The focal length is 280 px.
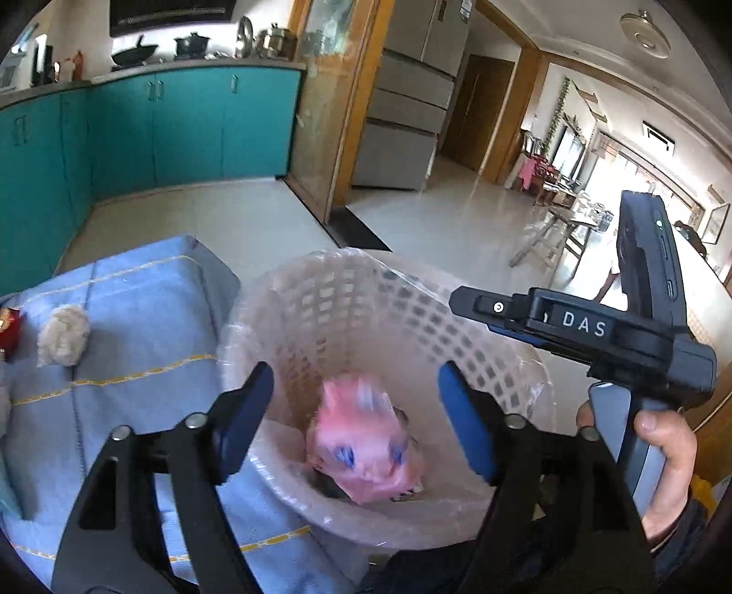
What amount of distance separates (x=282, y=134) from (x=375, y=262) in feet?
5.275

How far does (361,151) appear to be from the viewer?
1.664m

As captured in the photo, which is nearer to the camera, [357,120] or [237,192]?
[357,120]

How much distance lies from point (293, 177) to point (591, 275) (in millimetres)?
2608

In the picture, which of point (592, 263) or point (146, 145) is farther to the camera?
point (592, 263)

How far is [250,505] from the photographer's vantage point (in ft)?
0.435

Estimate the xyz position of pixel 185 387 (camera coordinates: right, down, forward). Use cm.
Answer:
(-13.5, 7.4, 18.5)

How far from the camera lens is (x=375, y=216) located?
1.593 meters

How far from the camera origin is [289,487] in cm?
11.4

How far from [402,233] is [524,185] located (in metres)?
3.048

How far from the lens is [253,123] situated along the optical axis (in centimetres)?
135.4

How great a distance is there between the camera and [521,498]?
0.138ft

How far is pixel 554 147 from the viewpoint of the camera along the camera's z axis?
3285mm

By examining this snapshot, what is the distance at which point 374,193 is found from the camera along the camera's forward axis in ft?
6.211

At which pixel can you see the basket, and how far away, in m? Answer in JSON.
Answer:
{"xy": [366, 293], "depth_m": 0.306}

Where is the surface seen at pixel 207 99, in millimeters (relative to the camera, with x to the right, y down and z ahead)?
(-808, -1068, 1110)

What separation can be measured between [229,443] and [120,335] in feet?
0.762

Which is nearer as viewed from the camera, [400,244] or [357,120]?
[357,120]
